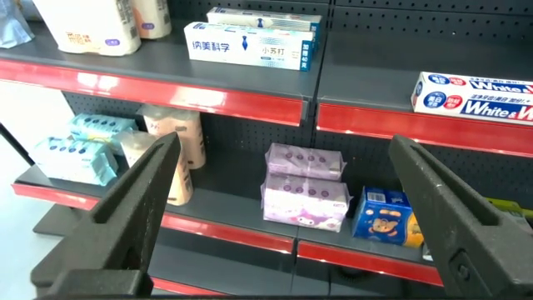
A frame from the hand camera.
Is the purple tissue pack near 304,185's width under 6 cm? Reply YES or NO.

NO

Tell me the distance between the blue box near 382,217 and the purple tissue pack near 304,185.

Somewhere around 19.2 cm.

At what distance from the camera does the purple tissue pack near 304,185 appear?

I'd estimate 68.2 cm.

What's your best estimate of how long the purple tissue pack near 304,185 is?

That's around 20.8 cm.

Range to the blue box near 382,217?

I'd estimate 61.9 cm.

